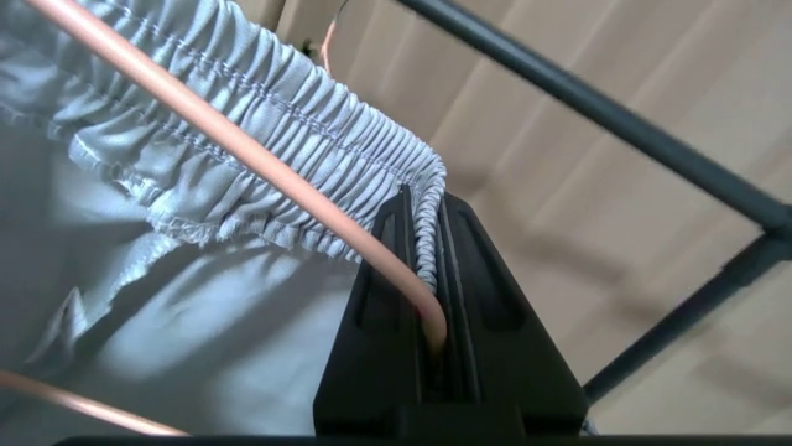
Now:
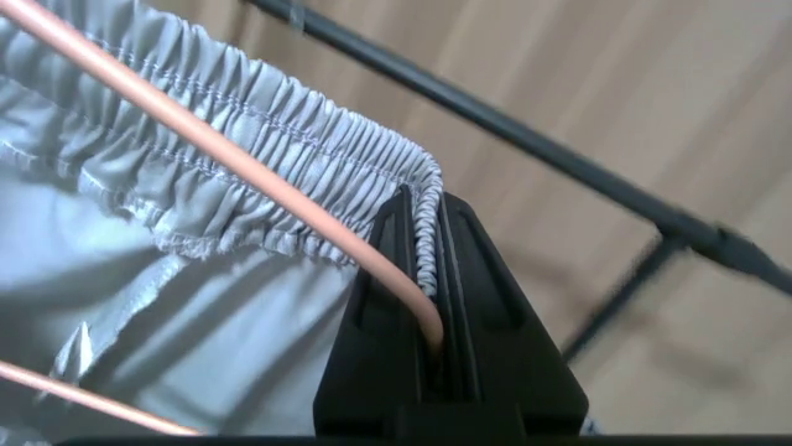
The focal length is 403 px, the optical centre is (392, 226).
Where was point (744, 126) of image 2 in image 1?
out of view
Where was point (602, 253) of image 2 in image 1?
[662, 255]
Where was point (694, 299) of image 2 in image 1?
[762, 313]
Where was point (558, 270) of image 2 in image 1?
[611, 269]
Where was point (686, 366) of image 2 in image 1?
[739, 383]
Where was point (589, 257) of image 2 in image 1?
[648, 258]
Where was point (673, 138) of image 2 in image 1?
[770, 132]
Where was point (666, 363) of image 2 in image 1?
[717, 378]
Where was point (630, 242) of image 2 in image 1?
[697, 245]
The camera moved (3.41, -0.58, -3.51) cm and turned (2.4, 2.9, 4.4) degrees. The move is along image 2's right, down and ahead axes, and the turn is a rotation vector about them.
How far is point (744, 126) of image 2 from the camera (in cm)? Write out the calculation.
In image 1: out of view, so can't triangulate
Depth ≈ 47.6 cm
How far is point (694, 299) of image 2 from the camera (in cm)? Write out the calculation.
In image 1: (762, 313)
Lens distortion: small
Corrected for the turn = (762, 313) rotated by (-2.4, -2.9, -4.4) degrees = (735, 300)
Shift in x = 735 - 694 = 41 px
Pixels from centre = 735 - 392 = 343 px
Depth = (focal length * move right - pixels from centre * move ahead) / shift = (403 * 3.41 - 343 * (-3.51)) / 41 = (1374.23 - (-1203.93)) / 41 = 2578.16 / 41 = 62.9 cm
